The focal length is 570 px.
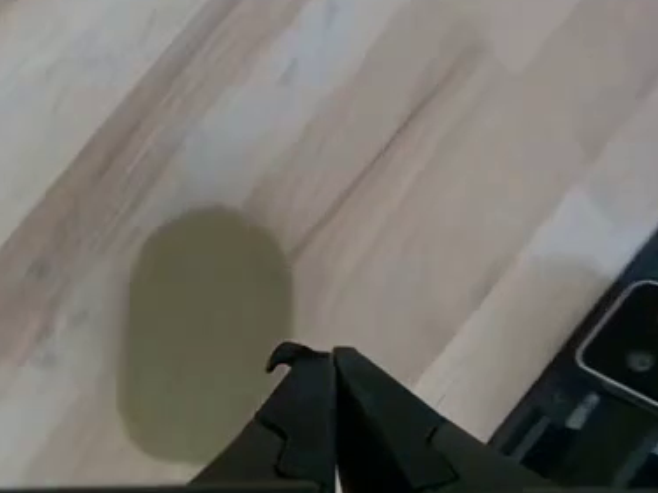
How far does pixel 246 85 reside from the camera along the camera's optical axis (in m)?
0.18

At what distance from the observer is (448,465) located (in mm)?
63

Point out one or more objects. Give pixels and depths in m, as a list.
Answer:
- brownish-green oval fruit (206, 332): 0.183 m

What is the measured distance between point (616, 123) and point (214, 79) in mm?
155

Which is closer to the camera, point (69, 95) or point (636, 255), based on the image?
point (69, 95)

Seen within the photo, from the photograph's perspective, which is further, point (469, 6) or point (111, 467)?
point (469, 6)

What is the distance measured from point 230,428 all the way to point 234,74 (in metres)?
0.12

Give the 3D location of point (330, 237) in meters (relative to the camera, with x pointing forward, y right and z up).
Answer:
(0.194, 0.000, 0.003)

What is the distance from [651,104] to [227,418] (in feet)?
0.66

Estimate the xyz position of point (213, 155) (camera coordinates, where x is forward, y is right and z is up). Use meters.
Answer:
(0.175, -0.036, 0.028)

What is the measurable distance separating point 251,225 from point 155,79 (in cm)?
5.3

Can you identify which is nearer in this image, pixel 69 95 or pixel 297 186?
pixel 69 95

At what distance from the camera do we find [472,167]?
0.686ft

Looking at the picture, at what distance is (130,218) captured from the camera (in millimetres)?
169

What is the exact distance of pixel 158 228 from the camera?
0.567 ft

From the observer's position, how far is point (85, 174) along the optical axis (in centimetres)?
16.3

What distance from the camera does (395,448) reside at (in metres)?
0.07

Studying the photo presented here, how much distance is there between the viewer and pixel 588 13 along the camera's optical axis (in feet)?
0.71
